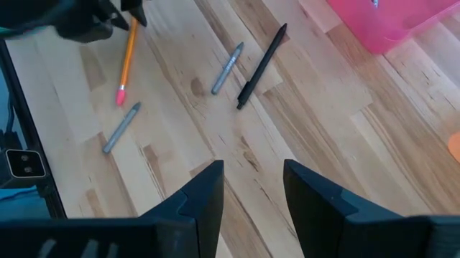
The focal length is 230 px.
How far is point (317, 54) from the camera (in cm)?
33.0
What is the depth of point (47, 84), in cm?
37.6
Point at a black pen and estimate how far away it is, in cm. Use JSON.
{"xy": [248, 89], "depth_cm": 32.5}
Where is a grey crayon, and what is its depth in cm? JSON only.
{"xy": [227, 68], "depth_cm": 33.7}
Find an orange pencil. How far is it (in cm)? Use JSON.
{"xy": [126, 64], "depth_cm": 36.1}
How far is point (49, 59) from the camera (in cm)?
38.6
